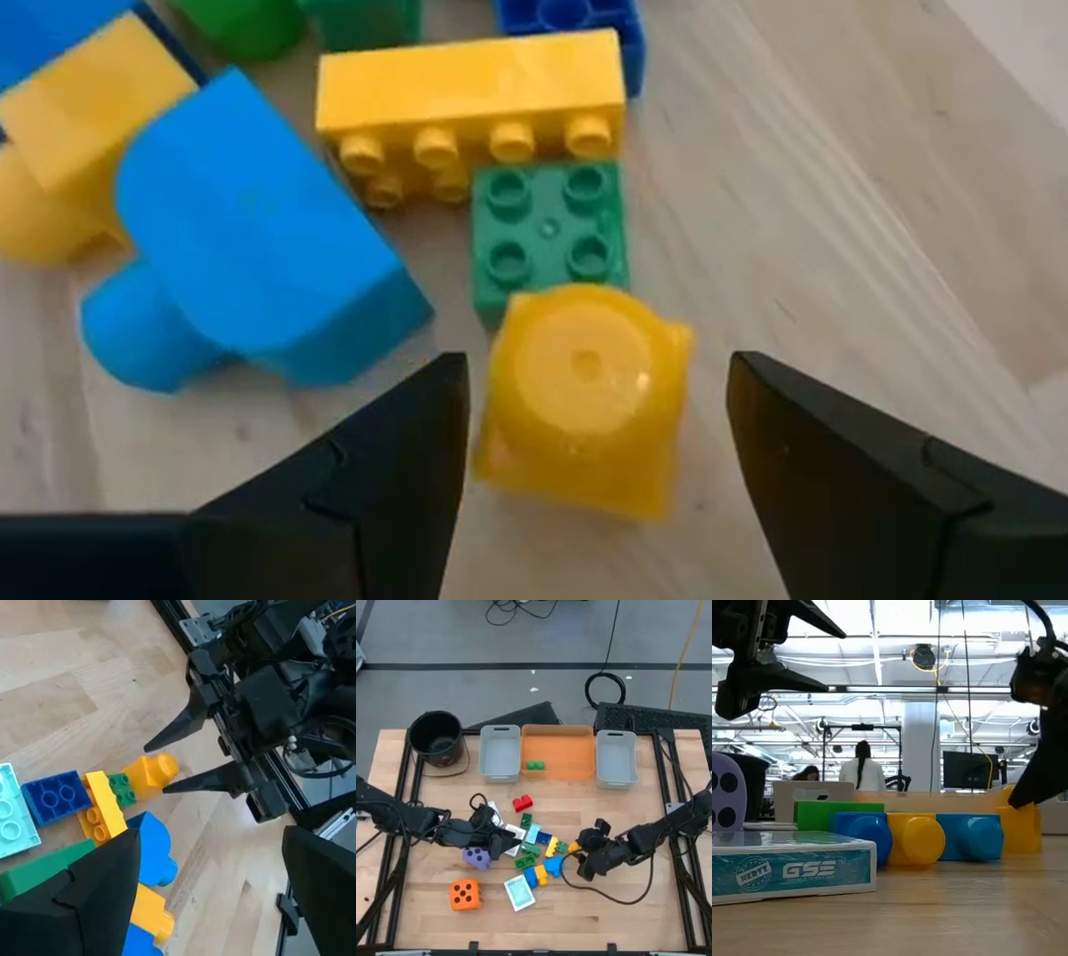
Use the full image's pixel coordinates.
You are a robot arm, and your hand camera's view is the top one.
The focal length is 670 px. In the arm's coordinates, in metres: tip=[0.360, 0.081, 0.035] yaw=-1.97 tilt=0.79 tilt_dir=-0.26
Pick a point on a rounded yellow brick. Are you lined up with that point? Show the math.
Rounded yellow brick: at (581, 394)
Going straight down, the gripper lands at: (597, 377)
Error right in the image ≈ -0.003 m
Error up in the image ≈ -0.007 m
Image right, in the arm's axes = (cos(yaw), sin(yaw)) = (cos(-1.97), sin(-1.97)) = (-0.389, -0.921)
Image up, in the arm's axes = (-sin(yaw), cos(yaw)) = (0.921, -0.389)
Move = error right × image right + error up × image up = -0.003 × (-0.389, -0.921) + (-0.007) × (0.921, -0.389) = (-0.005, 0.005) m
Goal = tip + move = (0.360, 0.081) + (-0.005, 0.005) = (0.355, 0.086) m
Length of the move = √((-0.005)² + 0.005²) = 0.007 m
Lined up (within 0.02 m)? 0.007 < 0.02, so yes
